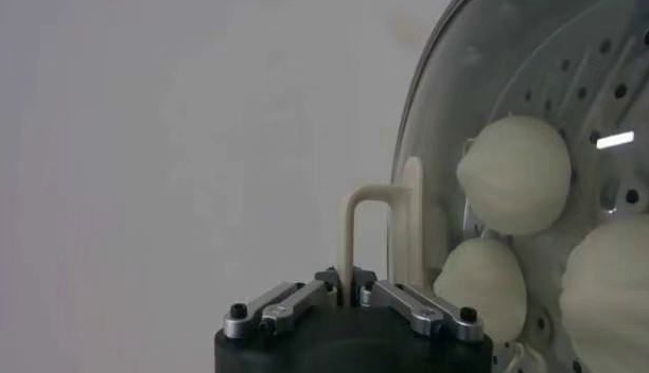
how far away is point (174, 185) from the camera in this shot
(a) 863 mm
(b) 478 mm
b
Could you check if point (54, 145) is closer to the camera than 780 mm?
(a) No
(b) Yes
b
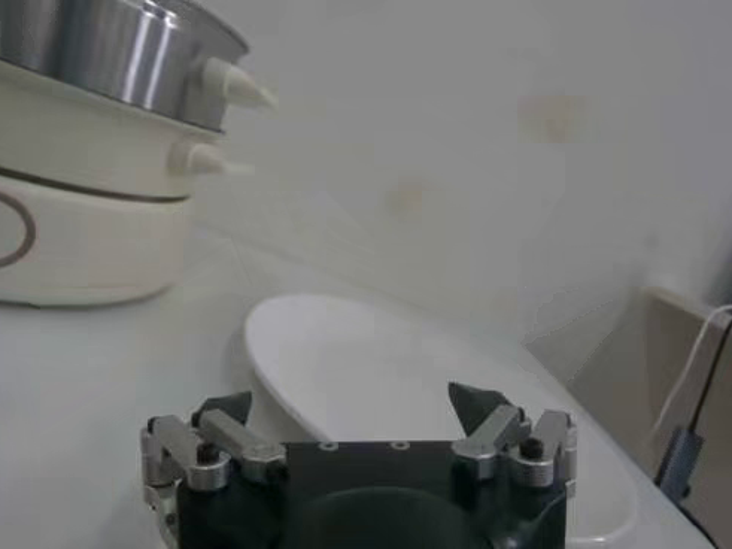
how far away is point (43, 26) from the camera in this shot
(a) 81 mm
(b) 119 mm
(c) 258 mm
(d) 175 mm
c
Could you check if point (640, 209) is closer to the camera than 400 mm?
(a) No
(b) Yes
a
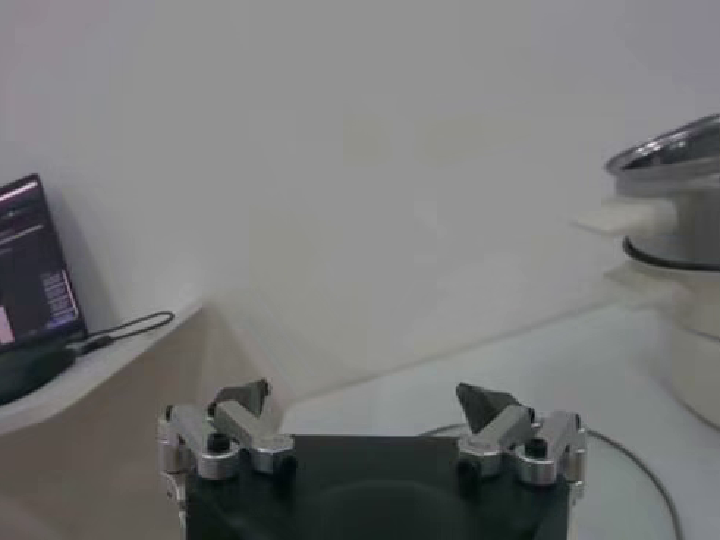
how far away is point (459, 332) from the camera in this shot
(a) 332 mm
(b) 157 mm
(c) 702 mm
(d) 1488 mm
c
Could you check if point (310, 163) is closer to the camera than 400 mm?
(a) No
(b) Yes
a
